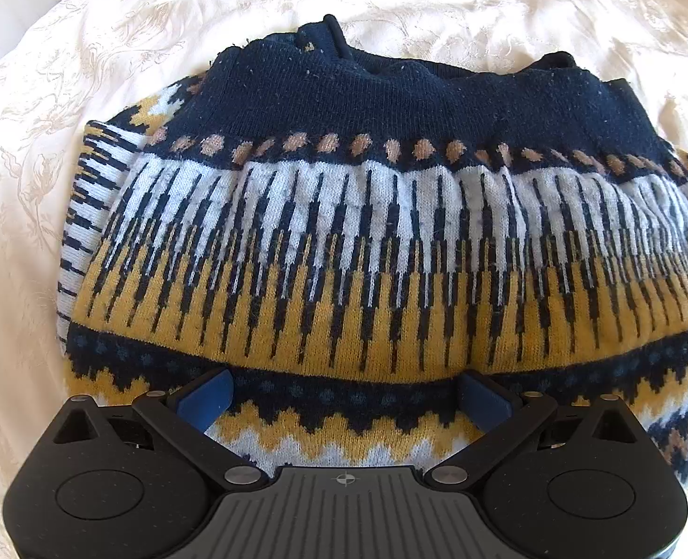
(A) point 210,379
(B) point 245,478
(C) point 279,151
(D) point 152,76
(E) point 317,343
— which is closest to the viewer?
(B) point 245,478

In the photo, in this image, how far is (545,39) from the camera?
19.4cm

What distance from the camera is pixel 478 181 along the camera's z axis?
0.137 meters

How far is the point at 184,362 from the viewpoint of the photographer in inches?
5.01

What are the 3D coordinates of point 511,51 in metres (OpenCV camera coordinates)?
(0.117, -0.162, 0.187)

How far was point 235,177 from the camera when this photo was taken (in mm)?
151

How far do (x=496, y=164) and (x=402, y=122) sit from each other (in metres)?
0.048

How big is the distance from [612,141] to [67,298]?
30.4 cm

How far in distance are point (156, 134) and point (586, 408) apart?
0.705ft

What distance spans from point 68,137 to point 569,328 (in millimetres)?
318

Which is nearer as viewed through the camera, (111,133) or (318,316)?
(318,316)

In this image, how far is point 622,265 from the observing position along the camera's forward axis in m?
0.120

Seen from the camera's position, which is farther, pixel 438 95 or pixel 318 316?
pixel 438 95

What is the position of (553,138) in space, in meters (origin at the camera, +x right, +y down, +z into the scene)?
(0.109, -0.074, 0.148)

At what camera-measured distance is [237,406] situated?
12.4cm

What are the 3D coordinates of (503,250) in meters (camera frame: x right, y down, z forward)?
(0.064, -0.012, 0.129)

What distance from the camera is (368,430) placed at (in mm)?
120

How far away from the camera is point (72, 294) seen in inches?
5.22

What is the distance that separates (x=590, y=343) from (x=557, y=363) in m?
0.017

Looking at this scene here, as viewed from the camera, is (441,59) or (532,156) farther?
(441,59)

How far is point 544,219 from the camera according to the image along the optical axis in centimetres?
13.1

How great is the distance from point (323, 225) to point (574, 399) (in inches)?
4.88

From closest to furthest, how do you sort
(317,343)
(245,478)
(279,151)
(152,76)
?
(245,478) → (317,343) → (279,151) → (152,76)
